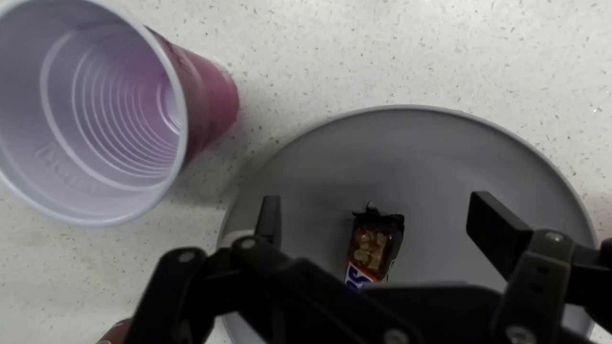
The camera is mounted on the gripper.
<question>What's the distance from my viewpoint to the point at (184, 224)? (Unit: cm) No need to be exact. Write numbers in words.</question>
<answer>twenty-seven centimetres</answer>
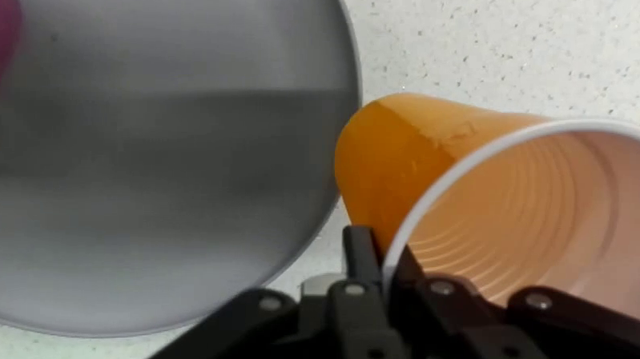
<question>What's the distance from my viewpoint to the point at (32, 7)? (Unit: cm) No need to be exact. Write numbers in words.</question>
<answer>twenty-six centimetres</answer>
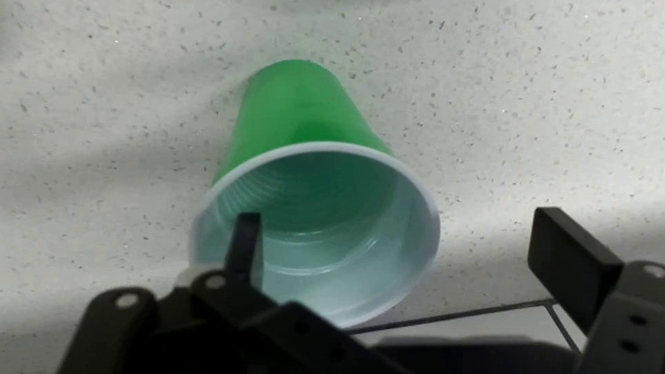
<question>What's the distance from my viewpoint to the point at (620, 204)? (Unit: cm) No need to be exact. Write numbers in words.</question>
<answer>thirty-six centimetres</answer>
